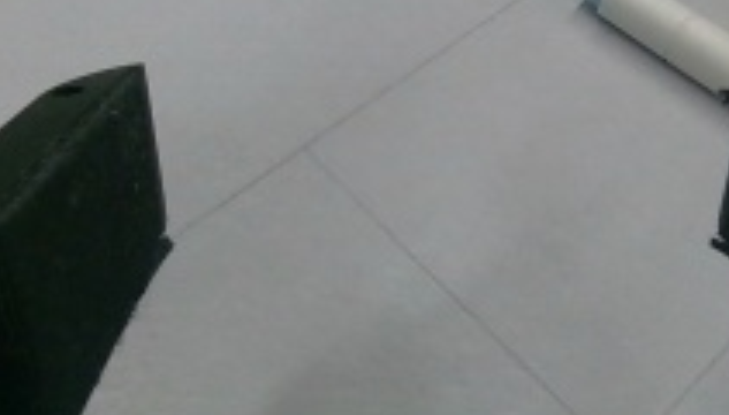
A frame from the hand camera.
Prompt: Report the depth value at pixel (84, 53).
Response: ~19.0 cm.

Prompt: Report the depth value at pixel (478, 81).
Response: ~18.0 cm.

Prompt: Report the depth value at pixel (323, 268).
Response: ~15.7 cm.

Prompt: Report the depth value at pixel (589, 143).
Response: ~17.0 cm.

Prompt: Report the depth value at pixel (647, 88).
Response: ~17.7 cm.

